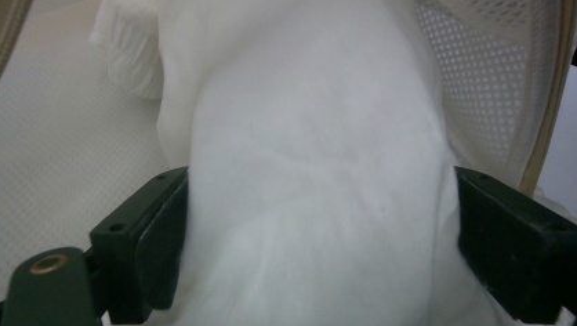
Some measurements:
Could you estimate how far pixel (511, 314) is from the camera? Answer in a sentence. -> I'd say 7.0 centimeters.
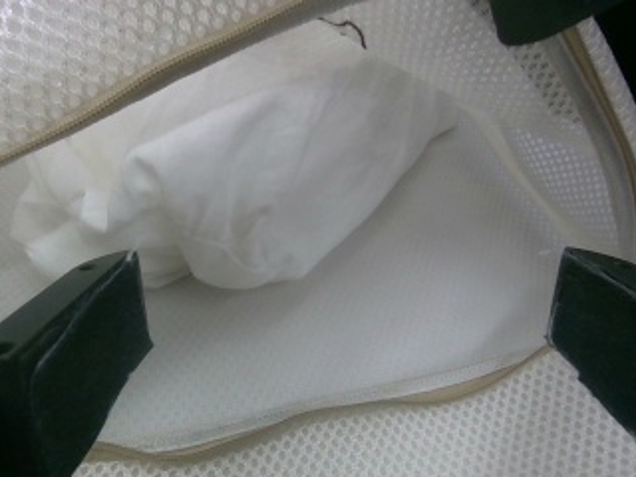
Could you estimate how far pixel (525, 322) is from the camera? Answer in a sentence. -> I'd say 21.0 centimeters.
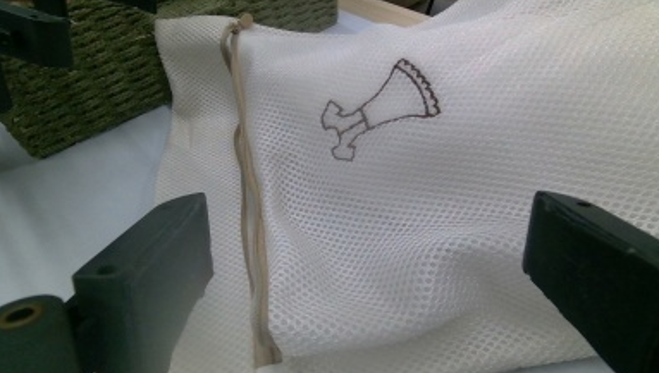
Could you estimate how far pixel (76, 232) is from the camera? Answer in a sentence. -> I'd say 28.3 centimeters.
